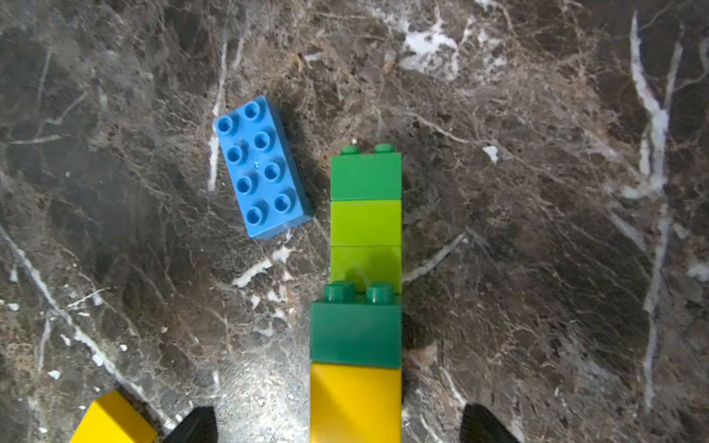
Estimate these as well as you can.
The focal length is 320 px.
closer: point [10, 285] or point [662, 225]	point [662, 225]
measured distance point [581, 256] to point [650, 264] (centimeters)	3
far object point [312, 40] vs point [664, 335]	point [312, 40]
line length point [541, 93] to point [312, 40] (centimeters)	12
